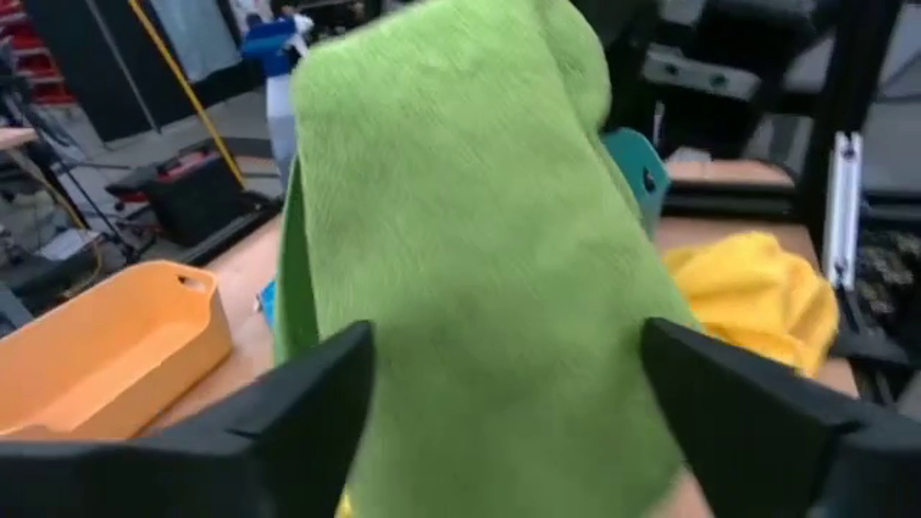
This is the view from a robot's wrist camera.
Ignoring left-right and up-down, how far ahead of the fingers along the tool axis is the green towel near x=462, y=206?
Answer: 0.014 m
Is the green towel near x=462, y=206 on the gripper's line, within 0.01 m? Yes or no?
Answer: no
